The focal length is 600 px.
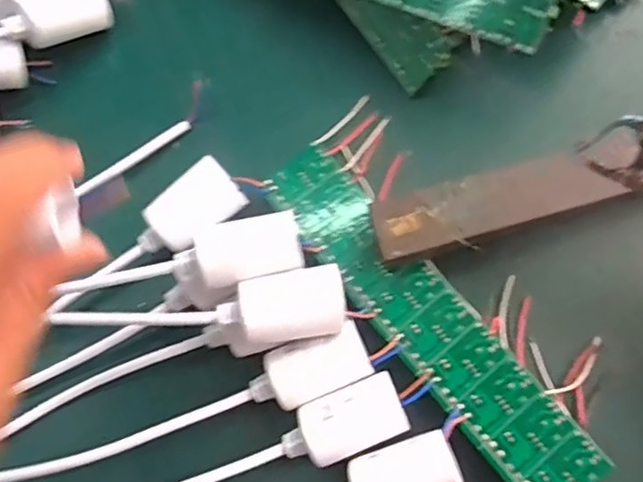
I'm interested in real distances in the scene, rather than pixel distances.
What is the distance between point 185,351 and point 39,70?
0.195 meters

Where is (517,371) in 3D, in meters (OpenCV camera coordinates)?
(0.089, 0.059, 0.268)

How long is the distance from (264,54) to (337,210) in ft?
0.367

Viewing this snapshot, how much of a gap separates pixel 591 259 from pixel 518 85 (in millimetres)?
115

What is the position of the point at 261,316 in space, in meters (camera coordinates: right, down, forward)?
(-0.025, 0.032, 0.255)

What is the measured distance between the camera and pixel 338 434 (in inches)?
10.21

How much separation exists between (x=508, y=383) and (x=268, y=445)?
0.111 m

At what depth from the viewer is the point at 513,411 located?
0.263 meters

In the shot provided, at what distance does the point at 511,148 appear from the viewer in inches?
13.69

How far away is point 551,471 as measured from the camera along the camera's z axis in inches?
9.97

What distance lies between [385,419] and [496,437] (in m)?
0.049

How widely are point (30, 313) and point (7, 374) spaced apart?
18mm

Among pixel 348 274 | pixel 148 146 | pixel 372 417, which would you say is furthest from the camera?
pixel 148 146

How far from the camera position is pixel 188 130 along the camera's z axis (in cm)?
33.7

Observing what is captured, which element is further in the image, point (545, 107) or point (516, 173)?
point (545, 107)

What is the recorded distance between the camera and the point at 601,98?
333 millimetres

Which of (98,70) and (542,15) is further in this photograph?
(98,70)

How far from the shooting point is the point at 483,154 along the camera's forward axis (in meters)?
0.348

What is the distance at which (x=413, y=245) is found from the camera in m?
0.274

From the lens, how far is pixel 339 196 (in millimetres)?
303

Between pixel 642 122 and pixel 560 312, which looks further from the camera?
pixel 560 312

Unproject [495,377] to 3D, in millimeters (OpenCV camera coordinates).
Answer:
(79, 62, 268)

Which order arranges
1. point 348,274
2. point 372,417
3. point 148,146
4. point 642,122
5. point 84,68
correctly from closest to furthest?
point 642,122 → point 372,417 → point 348,274 → point 148,146 → point 84,68
